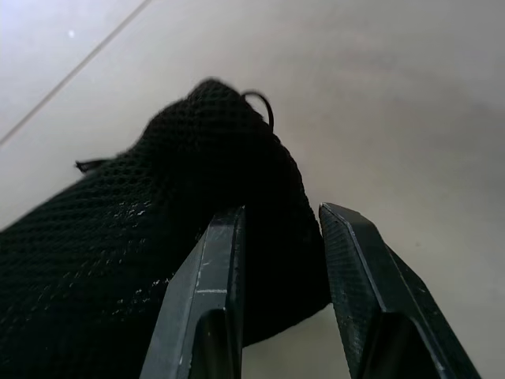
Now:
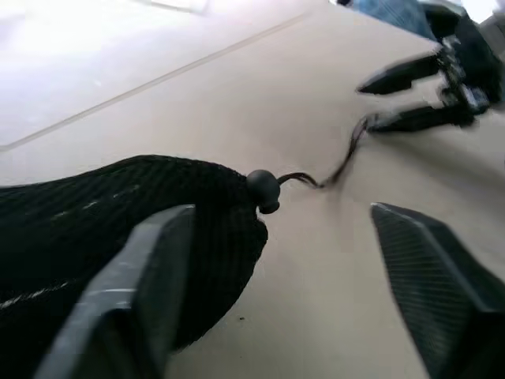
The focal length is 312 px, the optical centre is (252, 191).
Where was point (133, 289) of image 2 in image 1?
on the gripper
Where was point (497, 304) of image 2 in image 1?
on the gripper
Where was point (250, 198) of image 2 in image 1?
moved
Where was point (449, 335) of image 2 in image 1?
on the gripper
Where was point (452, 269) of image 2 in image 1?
on the gripper
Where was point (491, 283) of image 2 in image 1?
on the gripper
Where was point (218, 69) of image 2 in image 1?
out of view
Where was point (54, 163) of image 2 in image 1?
[59, 160]
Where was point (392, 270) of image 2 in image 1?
on the gripper
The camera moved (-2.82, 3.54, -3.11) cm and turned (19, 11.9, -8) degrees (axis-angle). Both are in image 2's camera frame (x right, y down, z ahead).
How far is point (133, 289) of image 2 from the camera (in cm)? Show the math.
Same point in image 1: it moves with the camera, so can't triangulate
Estimated depth ≈ 6.0 cm
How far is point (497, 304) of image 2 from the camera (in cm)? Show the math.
Same point in image 1: it moves with the camera, so can't triangulate
Estimated depth ≈ 5.7 cm
